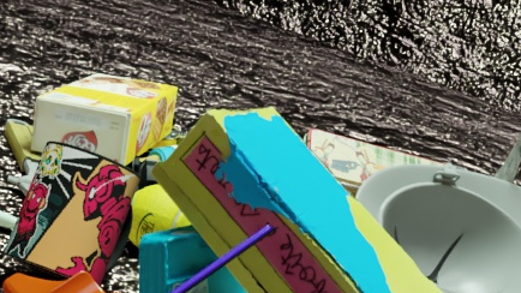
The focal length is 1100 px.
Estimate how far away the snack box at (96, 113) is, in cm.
127.4
